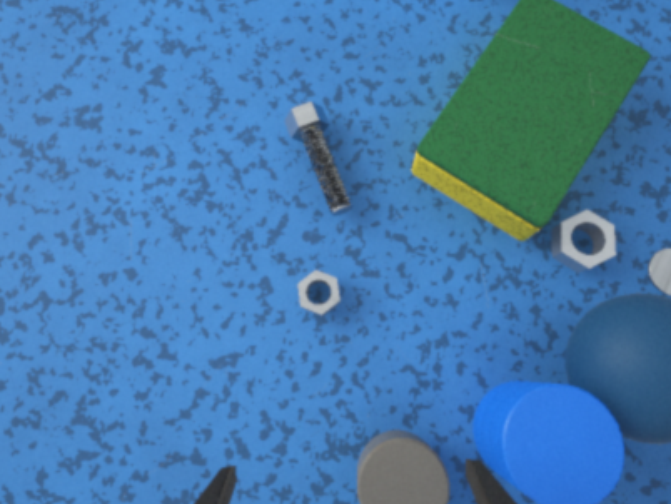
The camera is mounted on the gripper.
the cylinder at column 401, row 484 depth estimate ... 21.6 centimeters.
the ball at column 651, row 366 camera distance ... 19.4 centimeters.
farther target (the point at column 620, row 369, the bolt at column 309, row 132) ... The bolt at column 309, row 132.
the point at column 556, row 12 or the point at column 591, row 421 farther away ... The point at column 556, row 12.
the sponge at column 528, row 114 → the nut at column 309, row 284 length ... 13.3 centimeters.
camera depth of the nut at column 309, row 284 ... 25.9 centimeters.
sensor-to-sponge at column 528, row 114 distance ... 24.8 centimeters.
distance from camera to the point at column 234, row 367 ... 26.0 centimeters.
